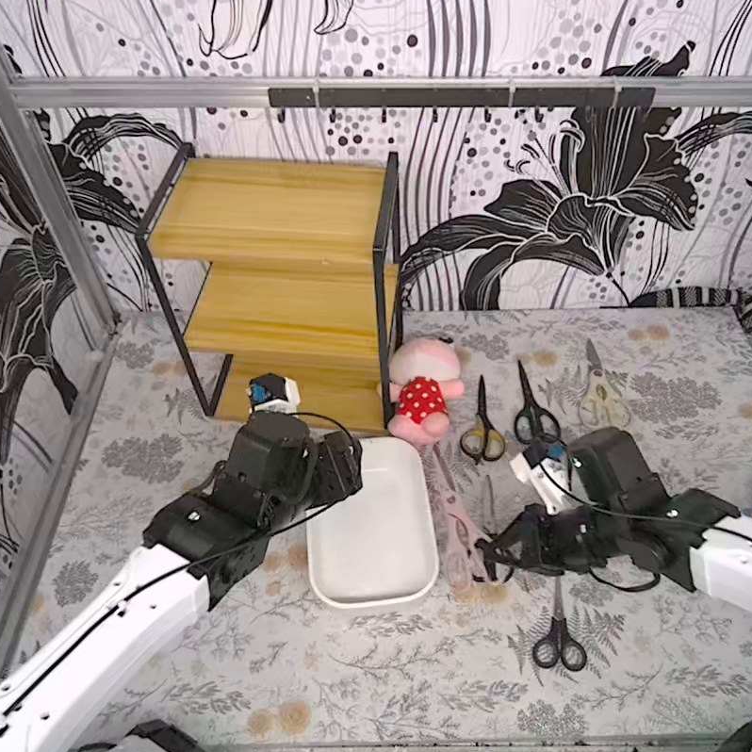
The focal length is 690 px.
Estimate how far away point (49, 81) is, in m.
0.932
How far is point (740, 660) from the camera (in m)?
0.854
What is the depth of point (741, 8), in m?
0.883
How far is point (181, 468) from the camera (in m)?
1.041
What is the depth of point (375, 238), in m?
0.804
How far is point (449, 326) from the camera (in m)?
1.230
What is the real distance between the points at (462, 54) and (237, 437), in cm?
63.4
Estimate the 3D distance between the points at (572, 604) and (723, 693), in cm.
19.7
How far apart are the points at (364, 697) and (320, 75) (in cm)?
80.7
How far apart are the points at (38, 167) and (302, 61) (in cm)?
42.4
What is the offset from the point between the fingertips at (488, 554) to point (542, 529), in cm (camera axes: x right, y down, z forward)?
4.6, -4.9, -8.4
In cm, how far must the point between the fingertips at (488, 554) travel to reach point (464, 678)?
16.4
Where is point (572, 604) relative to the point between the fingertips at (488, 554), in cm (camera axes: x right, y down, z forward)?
12.1, 8.8, 8.8
